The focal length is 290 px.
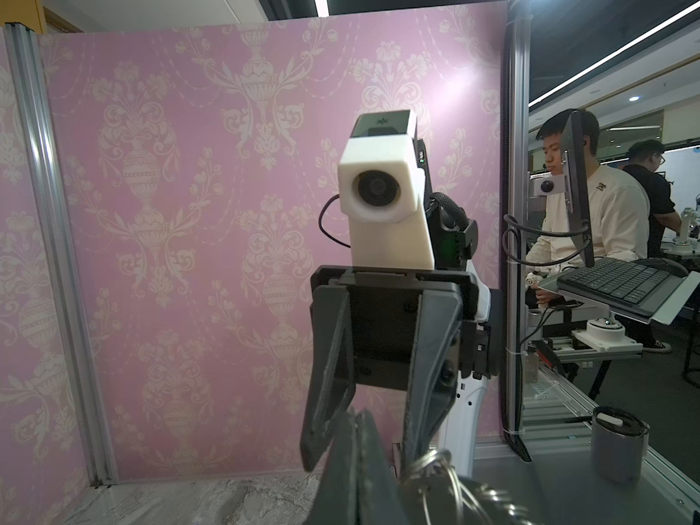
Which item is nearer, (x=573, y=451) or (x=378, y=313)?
(x=378, y=313)

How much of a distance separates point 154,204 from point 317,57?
0.469 meters

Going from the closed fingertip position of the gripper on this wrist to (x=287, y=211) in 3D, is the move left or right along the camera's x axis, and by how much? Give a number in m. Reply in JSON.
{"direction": "left", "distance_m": 0.142}

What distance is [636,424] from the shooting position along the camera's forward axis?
1.923 ft

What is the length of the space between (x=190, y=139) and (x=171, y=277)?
0.295 m

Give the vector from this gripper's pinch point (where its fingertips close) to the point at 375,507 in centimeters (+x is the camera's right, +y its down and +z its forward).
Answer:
(0.3, -0.3, -3.5)

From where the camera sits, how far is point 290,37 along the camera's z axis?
2.012ft

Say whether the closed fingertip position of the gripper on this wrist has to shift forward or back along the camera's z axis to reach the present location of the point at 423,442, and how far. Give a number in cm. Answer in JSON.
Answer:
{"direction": "forward", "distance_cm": 2.3}

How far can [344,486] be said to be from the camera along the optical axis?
0.066 metres

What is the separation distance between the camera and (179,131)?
64.7cm

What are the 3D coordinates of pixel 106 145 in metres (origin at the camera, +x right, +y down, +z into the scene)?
(-0.531, -0.240, 0.653)

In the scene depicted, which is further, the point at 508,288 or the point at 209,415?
the point at 209,415

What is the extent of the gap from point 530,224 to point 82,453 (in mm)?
1157

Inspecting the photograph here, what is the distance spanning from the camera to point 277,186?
0.662 metres

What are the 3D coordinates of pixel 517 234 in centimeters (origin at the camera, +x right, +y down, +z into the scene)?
(35.1, -5.6, 60.6)

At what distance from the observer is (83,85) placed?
0.635 metres

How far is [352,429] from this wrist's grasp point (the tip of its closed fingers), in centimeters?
1.3

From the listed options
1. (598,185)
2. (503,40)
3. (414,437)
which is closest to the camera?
(414,437)

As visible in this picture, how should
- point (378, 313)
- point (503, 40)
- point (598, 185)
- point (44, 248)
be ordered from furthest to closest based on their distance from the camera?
point (598, 185) > point (44, 248) > point (503, 40) > point (378, 313)

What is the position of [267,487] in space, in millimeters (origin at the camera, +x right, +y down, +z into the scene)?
(-182, 464, 665)

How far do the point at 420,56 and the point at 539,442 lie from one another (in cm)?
88.0

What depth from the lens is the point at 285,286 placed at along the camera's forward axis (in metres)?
0.697

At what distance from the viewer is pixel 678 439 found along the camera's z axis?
1620 mm

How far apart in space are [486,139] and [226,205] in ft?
1.942

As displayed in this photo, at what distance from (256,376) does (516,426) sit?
25.49 inches

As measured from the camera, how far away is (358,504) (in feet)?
0.212
